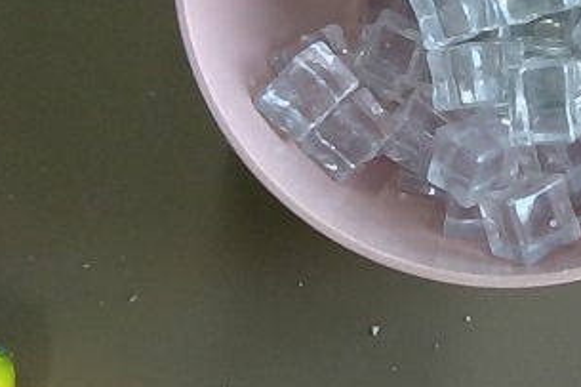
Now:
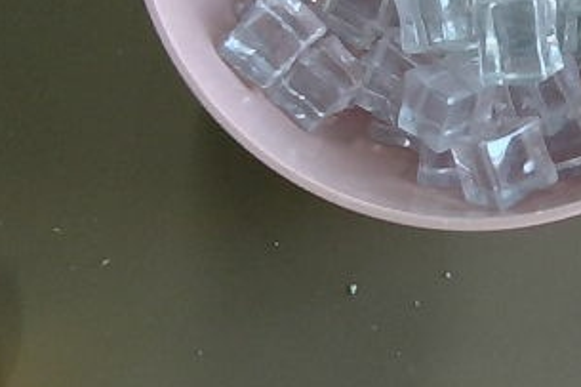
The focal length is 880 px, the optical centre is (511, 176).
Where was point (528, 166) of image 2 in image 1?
[553, 222]
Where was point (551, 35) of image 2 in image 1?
[579, 96]
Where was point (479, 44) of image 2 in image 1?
[508, 105]
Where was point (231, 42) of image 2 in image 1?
[268, 96]
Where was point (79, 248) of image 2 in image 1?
[108, 285]
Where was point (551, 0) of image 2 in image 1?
[580, 65]
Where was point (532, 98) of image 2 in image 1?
[558, 155]
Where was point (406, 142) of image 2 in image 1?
[432, 190]
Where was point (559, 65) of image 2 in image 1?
out of view
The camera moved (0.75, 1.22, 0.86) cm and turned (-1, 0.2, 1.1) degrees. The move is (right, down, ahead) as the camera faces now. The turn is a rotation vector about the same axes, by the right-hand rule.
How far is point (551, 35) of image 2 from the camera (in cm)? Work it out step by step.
In image 1: (579, 96)
Lens distortion: small
Without the rotation = (579, 96) rotated by (1, -0.2, -1.1) degrees = (574, 79)
Parallax in y = 79 − 35 = 44 px
Pixels from centre = 79 − 176 = -97 px
Depth = (focal length × move down − pixels from centre × move ahead) / parallax = (880 × 1.22 − (-97) × 0.86) / 44 = (1073.6 − (-83.42)) / 44 = 1157.02 / 44 = 26.3 cm
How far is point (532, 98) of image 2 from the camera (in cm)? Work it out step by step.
In image 1: (558, 155)
Lens distortion: small
Without the rotation = (558, 155) rotated by (1, -0.2, -1.1) degrees = (554, 139)
Parallax in y = 139 − 98 = 41 px
Pixels from centre = 139 − 176 = -37 px
Depth = (focal length × move down − pixels from centre × move ahead) / parallax = (880 × 1.22 − (-37) × 0.86) / 41 = (1073.6 − (-31.82)) / 41 = 1105.42 / 41 = 27.0 cm
